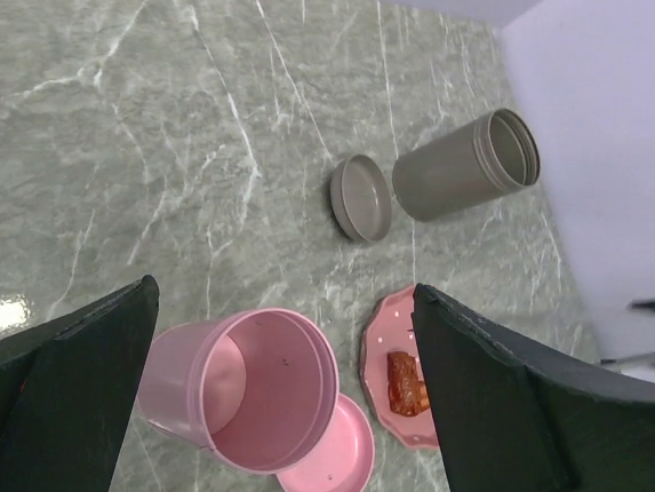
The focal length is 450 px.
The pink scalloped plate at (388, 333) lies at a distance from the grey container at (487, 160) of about 23.5 centimeters.
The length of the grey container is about 18.5 centimeters.
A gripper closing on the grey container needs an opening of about 9.4 centimeters.
